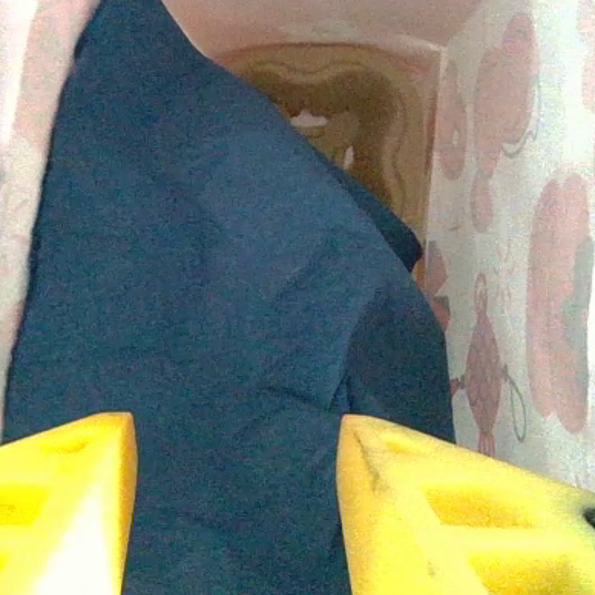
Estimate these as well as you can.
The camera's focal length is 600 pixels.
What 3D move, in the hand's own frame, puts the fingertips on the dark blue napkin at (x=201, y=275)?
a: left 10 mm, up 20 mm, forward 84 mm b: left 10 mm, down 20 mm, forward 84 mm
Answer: b
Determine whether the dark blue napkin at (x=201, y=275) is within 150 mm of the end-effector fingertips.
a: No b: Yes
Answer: b
